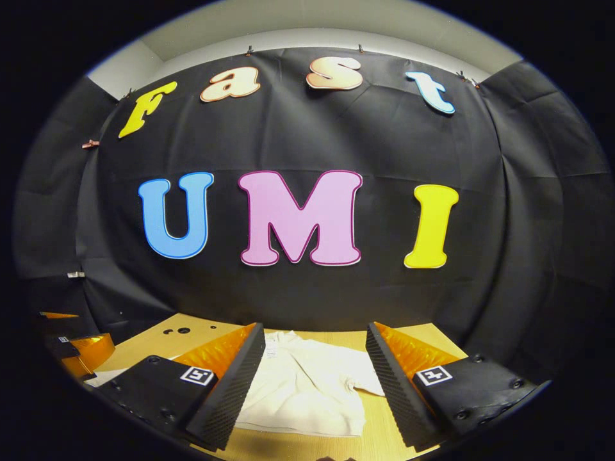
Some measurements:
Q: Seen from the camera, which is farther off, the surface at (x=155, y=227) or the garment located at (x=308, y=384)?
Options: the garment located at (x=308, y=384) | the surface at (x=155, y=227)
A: the surface at (x=155, y=227)
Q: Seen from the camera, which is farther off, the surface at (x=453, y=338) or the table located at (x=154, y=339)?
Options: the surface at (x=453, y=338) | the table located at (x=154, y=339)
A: the surface at (x=453, y=338)
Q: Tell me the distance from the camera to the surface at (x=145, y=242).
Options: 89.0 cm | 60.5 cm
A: 60.5 cm
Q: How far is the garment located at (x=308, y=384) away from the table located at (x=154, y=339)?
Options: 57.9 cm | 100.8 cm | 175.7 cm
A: 57.9 cm
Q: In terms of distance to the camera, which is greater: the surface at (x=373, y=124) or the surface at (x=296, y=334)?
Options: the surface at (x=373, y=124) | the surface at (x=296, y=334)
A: the surface at (x=296, y=334)
